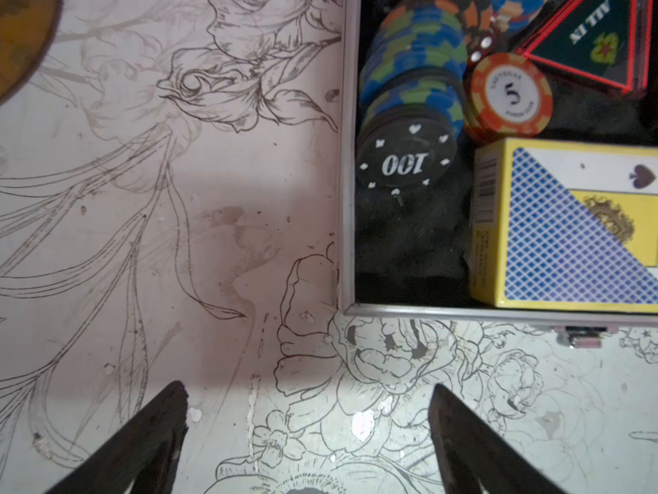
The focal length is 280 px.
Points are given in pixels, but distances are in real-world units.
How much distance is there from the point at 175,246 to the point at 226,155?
49mm

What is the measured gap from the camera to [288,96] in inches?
5.58

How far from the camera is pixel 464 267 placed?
0.459 feet

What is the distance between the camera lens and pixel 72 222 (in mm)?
123

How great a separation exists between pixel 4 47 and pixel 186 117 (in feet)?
0.293

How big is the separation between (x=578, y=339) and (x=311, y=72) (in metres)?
0.187

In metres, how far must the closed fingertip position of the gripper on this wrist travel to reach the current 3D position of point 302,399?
0.043

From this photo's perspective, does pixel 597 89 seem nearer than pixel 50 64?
No

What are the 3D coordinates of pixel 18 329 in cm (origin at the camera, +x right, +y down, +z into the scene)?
(-14.3, 3.5, 11.7)

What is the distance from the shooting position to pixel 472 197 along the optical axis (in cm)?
14.2

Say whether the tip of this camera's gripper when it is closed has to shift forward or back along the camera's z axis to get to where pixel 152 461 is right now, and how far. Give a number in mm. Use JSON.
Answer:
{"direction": "back", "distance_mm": 17}

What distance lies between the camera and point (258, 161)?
5.42 inches

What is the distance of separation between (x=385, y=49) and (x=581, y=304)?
0.427 feet

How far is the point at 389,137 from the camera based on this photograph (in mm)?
108

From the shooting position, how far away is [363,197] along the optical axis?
13.7cm

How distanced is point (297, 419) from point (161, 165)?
0.437 ft

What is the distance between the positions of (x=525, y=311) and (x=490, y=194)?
4.9 cm

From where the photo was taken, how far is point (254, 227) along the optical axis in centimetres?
13.5

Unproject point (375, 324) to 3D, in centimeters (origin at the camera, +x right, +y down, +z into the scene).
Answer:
(2.2, 3.6, 14.1)

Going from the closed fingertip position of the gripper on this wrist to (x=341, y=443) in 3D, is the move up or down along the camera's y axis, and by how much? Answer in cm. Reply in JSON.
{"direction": "down", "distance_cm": 3.9}

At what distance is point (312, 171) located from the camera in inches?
5.56

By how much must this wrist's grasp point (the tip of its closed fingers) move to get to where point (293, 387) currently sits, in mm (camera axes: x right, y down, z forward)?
(-11, 14, 38)

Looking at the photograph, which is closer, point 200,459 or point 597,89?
point 200,459

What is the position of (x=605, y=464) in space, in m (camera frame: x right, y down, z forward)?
(0.141, 0.104, 0.155)
